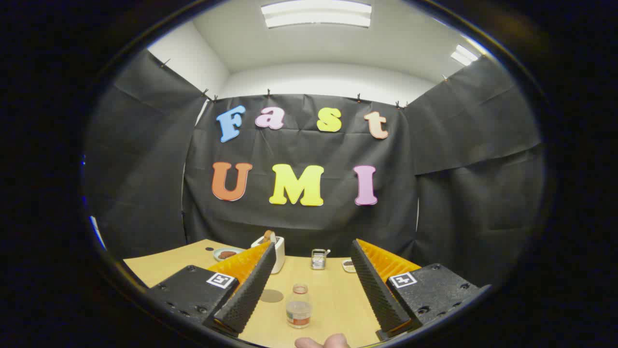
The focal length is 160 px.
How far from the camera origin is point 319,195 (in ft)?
3.295

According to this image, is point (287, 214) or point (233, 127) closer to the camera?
point (287, 214)

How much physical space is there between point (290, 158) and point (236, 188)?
0.452 metres

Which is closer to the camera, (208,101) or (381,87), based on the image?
(208,101)

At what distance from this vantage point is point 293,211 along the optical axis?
3.198 feet

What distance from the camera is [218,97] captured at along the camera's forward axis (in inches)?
52.66

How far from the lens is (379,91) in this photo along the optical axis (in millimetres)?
1330

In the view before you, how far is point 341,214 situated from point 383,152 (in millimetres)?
597

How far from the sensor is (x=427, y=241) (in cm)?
83.2

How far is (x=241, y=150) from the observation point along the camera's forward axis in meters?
1.080

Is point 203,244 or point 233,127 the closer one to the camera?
point 203,244

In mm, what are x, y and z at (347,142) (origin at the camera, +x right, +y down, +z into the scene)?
(245, -310, 1104)

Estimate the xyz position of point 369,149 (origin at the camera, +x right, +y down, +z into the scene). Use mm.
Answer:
(409, -261, 1098)

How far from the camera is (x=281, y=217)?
0.964 metres

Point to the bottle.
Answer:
(299, 307)

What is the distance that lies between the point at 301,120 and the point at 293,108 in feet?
0.529

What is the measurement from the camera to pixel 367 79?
53.91 inches

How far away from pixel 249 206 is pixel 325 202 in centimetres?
50.1
